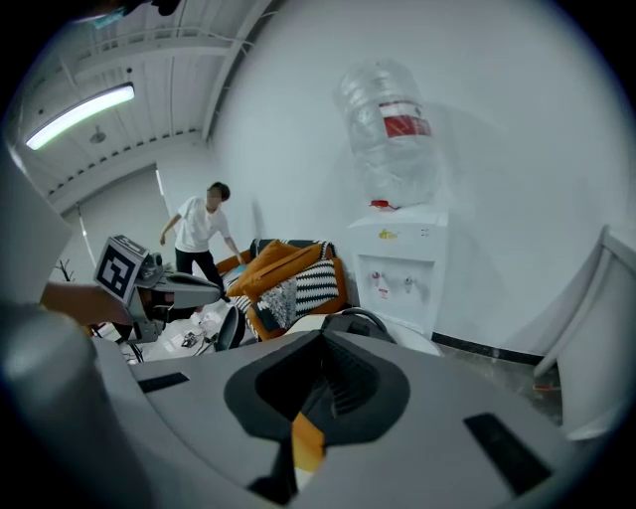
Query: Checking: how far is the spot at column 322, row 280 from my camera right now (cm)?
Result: 87.1
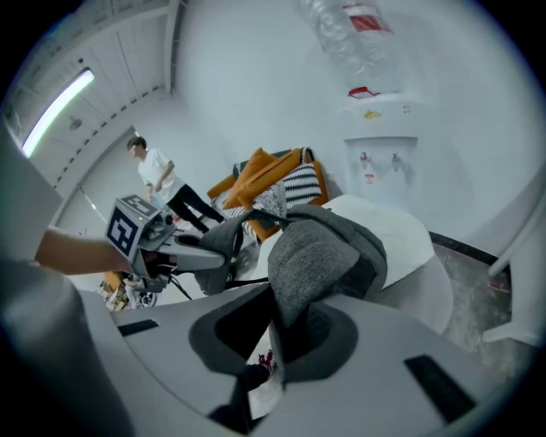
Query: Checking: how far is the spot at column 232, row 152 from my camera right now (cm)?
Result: 173.6
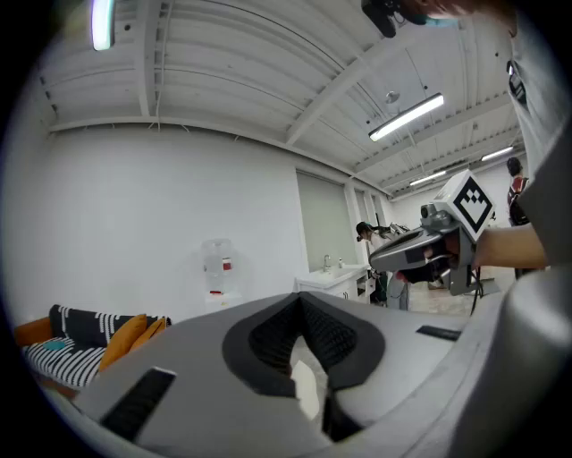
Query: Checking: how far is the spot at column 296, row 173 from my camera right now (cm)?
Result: 225.3
